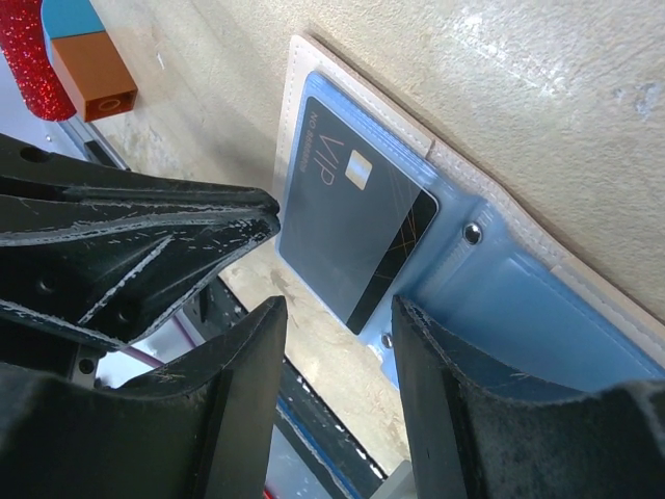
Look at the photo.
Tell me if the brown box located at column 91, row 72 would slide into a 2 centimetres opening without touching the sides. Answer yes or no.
no
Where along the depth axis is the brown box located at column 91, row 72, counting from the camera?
roughly 23.8 centimetres
